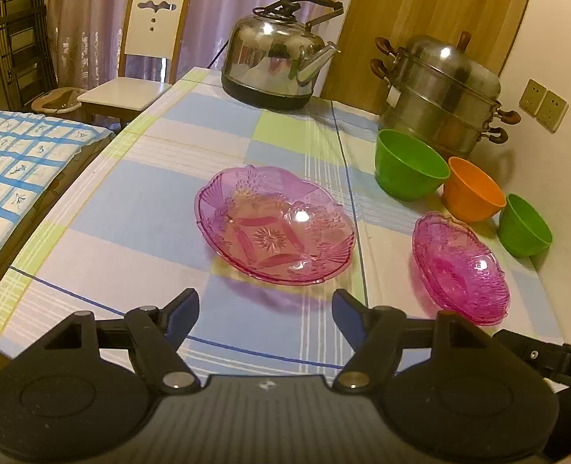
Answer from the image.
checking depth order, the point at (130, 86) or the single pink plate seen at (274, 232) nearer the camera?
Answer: the single pink plate seen at (274, 232)
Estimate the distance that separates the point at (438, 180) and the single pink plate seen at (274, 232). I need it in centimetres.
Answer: 28.3cm
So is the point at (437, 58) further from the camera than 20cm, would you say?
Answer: yes
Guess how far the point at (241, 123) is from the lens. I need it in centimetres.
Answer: 53.5cm
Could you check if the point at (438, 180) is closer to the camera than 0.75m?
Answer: yes
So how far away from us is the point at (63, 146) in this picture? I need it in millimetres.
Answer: 738mm
